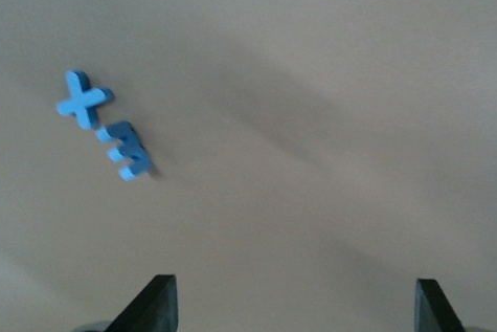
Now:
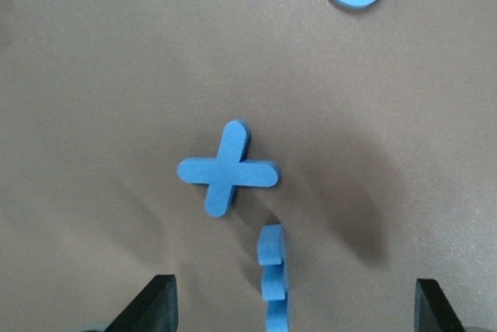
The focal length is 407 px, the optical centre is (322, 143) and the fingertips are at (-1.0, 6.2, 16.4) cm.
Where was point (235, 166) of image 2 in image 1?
[82, 96]
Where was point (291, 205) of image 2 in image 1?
[126, 107]
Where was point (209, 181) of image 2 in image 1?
[75, 110]
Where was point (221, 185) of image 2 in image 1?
[81, 110]
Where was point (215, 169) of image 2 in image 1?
[72, 102]
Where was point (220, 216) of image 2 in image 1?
[89, 127]
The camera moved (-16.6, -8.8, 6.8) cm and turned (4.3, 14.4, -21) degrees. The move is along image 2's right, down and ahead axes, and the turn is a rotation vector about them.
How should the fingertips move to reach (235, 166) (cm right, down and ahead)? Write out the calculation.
Same point in image 1: (82, 96)
Lens distortion: small
Without the rotation = (82, 96) rotated by (-4.3, -14.4, 21) degrees = (-39, 1)
Parallax in x = -39 − 235 = -274 px
Pixels from centre = -39 − 322 = -361 px
Depth = (focal length × move right − pixels from centre × move ahead) / parallax = (407 × (-16.6) − (-361) × 6.8) / (-274) = (-6756.2 − (-2454.8)) / (-274) = -4301.4 / (-274) = 15.7 cm
Right of the camera = (x − centre x) × depth / focal length = (235 − 322) × 15.7 / 407 = -3.4 cm
Down from the camera = (y − centre y) × depth / focal length = (166 − 143) × 15.7 / 407 = 0.9 cm
From the fingertips = (right, down, depth) − fingertips = (-3.4, 0.9, 15.7) − (-1.0, 6.2, 16.4) = (-2.4, -5.3, -0.7) cm
Between the fingers? no
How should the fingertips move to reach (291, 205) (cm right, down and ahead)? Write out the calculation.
Same point in image 1: (126, 107)
Lens distortion: small
Without the rotation = (126, 107) rotated by (-4.3, -14.4, 21) degrees = (12, 35)
Parallax in x = 12 − 291 = -279 px
Pixels from centre = 12 − 322 = -310 px
Depth = (focal length × move right − pixels from centre × move ahead) / parallax = (407 × (-16.6) − (-310) × 6.8) / (-279) = (-6756.2 − (-2108)) / (-279) = -4648.2 / (-279) = 16.7 cm
Right of the camera = (x − centre x) × depth / focal length = (291 − 322) × 16.7 / 407 = -1.3 cm
Down from the camera = (y − centre y) × depth / focal length = (205 − 143) × 16.7 / 407 = 2.5 cm
From the fingertips = (right, down, depth) − fingertips = (-1.3, 2.5, 16.7) − (-1.0, 6.2, 16.4) = (-0.3, -3.7, 0.3) cm
Between the fingers? no
